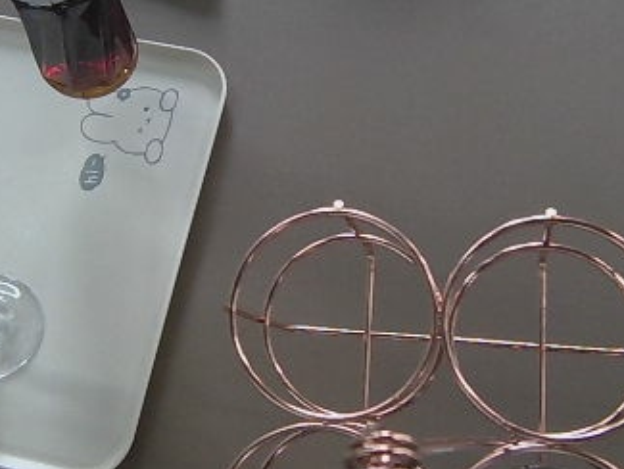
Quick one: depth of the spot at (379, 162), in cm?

About 61.0 cm

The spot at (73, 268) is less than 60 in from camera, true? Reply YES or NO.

YES

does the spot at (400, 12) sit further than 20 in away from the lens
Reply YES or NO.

YES

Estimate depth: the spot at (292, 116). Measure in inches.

About 24.6 in

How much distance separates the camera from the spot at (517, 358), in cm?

About 56.2 cm

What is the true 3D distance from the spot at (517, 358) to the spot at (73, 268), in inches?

About 11.5 in

